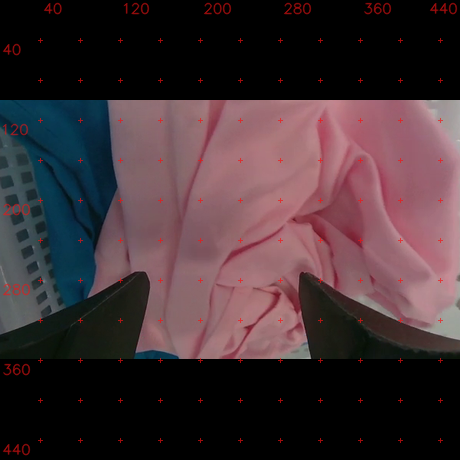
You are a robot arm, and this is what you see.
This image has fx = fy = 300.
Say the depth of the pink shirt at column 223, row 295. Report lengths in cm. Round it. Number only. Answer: 21
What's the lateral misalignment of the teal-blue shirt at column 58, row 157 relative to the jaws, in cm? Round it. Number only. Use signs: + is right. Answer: -9
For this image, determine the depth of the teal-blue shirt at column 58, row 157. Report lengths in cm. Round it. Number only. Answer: 16
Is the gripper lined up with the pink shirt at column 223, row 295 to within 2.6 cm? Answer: No.
